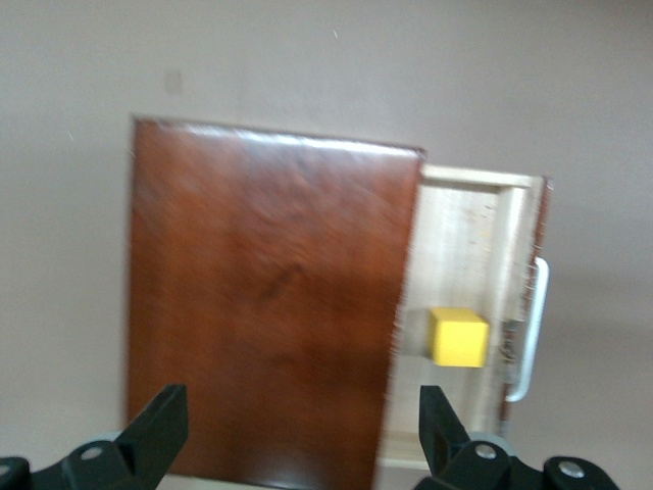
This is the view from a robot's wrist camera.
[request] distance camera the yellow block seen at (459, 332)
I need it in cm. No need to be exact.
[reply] 40
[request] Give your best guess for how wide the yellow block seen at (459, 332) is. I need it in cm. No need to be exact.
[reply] 6
